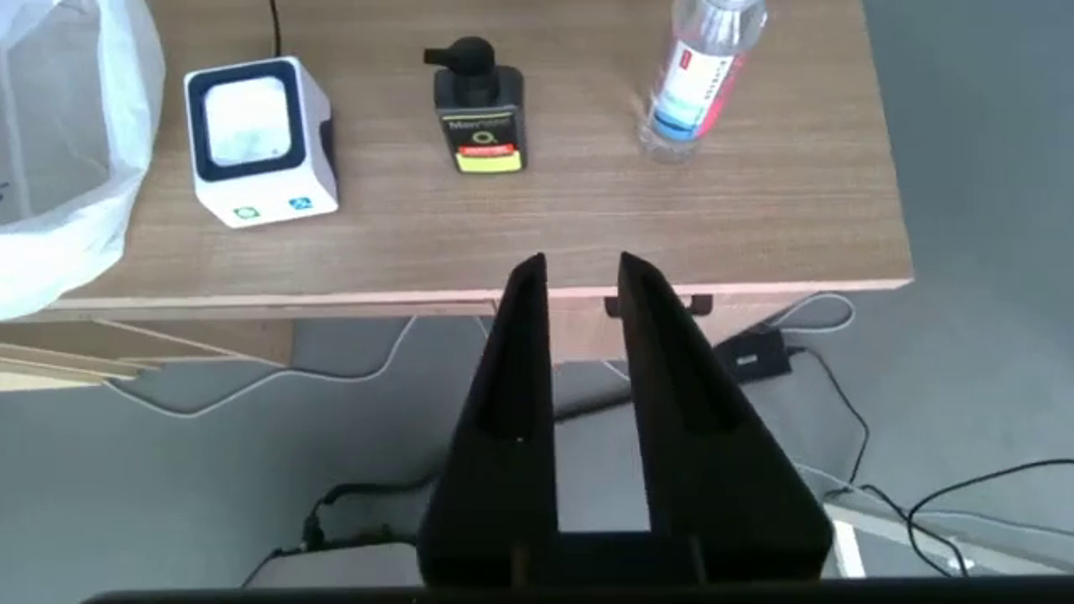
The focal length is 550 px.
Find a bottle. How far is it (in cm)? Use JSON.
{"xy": [479, 84], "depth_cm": 37.7}
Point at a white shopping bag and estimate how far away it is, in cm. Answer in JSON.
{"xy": [79, 44], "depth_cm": 50.7}
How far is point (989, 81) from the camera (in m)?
1.299
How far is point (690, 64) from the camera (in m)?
0.353
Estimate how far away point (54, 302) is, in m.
0.464
